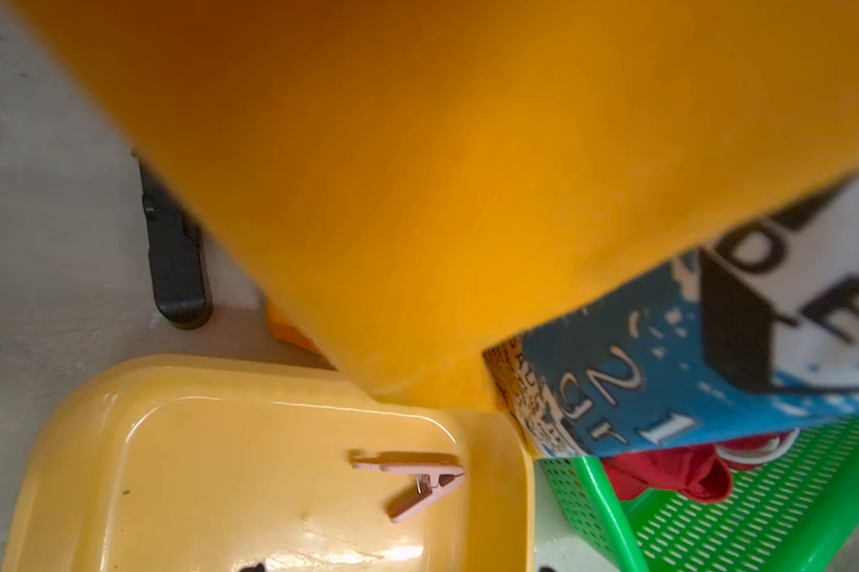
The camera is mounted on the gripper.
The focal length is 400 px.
[request] Which way should the yellow tray at (197, 477) be pushed to move it toward the nearest side edge of the photo, left or right?
[reply] left
[request] Suppose the image were accidentally flipped left-to-right. On which side of centre would the yellow tray at (197, 477) then be, left or right?
[reply] right
